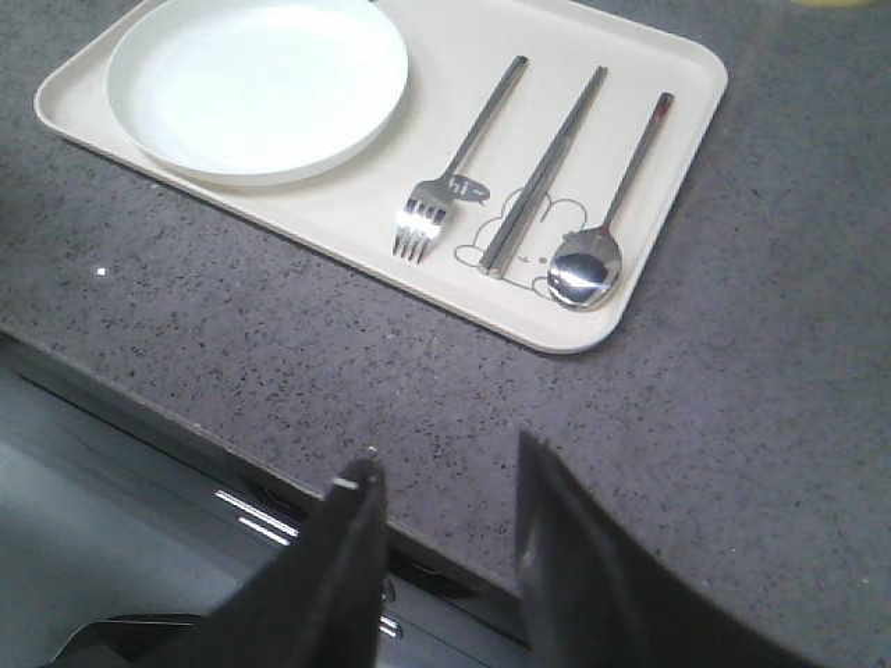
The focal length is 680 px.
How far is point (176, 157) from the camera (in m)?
0.402
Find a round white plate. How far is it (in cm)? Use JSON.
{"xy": [240, 91], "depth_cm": 43.6}
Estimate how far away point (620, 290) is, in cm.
36.5
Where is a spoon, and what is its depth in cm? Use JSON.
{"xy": [586, 263], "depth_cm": 36.5}
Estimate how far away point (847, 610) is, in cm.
28.8
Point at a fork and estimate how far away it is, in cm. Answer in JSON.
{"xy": [422, 216], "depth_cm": 38.1}
